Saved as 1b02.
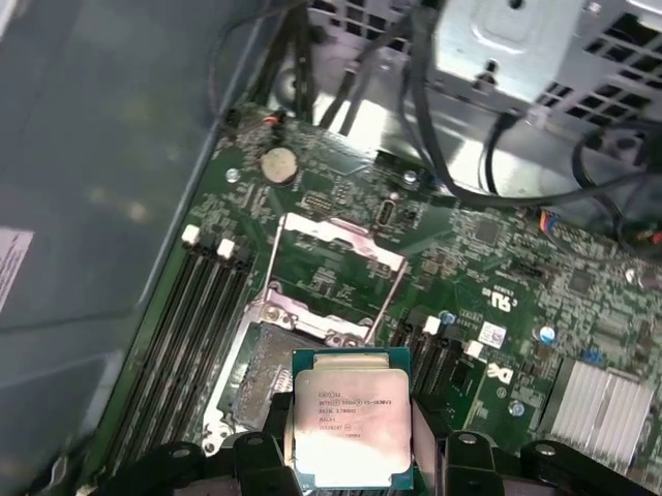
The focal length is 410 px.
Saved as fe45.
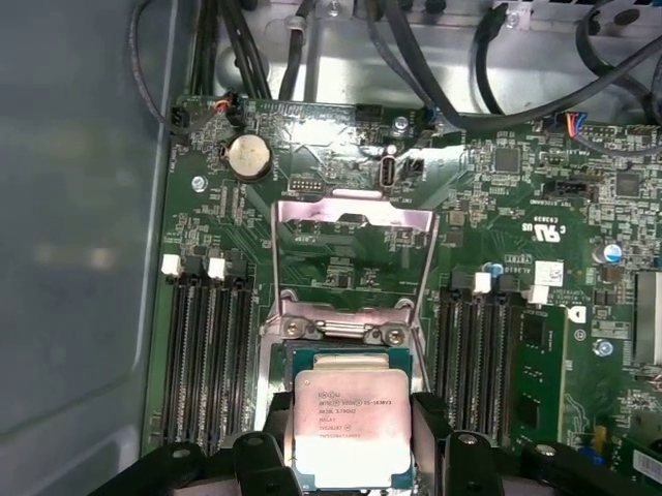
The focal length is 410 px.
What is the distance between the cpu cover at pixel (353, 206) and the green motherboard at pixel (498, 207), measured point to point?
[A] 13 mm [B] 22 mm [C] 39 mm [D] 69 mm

[D]

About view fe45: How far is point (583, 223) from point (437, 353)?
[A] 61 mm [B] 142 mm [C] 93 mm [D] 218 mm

[C]

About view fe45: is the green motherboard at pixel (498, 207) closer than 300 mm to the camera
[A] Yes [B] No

[A]

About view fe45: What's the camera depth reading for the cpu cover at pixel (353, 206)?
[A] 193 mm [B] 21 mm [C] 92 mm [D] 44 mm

[A]

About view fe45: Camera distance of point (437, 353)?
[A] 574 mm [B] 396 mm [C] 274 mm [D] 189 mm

[D]

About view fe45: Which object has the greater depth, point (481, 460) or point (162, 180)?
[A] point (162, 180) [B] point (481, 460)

[A]

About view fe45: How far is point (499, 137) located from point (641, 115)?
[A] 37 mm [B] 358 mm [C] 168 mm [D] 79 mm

[D]

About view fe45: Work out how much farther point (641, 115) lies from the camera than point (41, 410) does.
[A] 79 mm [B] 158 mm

[A]

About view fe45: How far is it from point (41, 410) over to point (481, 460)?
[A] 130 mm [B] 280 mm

[A]

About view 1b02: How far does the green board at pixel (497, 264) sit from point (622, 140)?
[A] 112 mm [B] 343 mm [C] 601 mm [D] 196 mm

[A]

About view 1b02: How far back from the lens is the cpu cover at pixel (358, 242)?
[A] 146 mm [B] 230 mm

[B]

